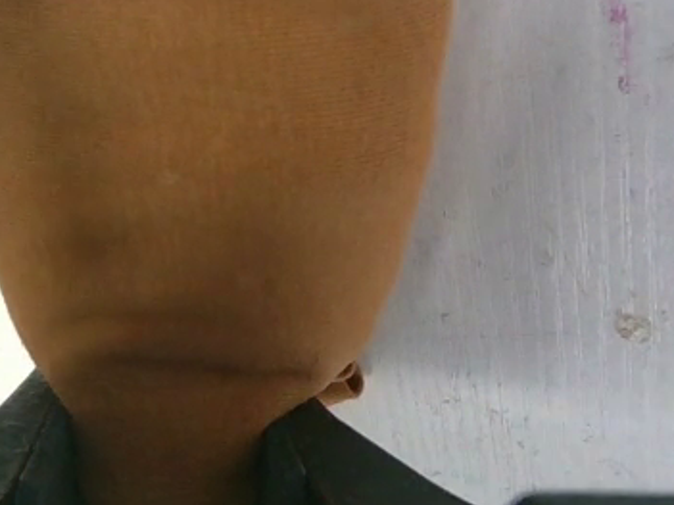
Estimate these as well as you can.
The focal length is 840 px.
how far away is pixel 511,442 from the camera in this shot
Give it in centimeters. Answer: Approximately 14.6 cm.
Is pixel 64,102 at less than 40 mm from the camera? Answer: no
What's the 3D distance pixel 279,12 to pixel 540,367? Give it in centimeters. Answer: It comes to 8.1 cm.
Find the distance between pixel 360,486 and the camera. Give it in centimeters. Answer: 8.5 cm from the camera.
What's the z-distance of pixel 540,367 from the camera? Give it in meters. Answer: Looks like 0.137 m.
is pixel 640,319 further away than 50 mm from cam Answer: yes
